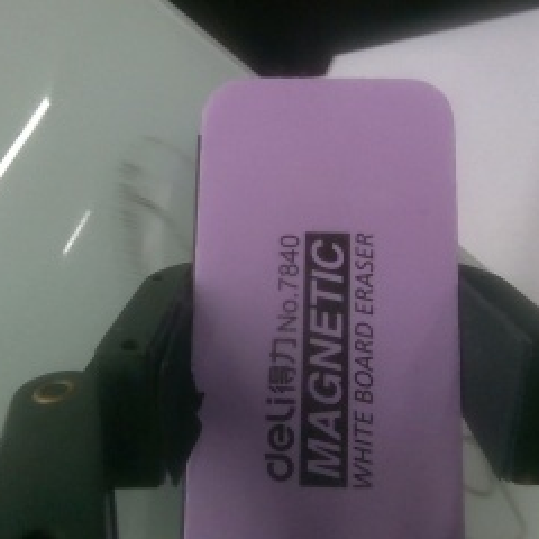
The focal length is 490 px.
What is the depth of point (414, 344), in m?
0.08
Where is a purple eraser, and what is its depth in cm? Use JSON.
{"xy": [326, 459], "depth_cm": 7.7}
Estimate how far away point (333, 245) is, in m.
0.08
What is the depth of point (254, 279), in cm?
8.2
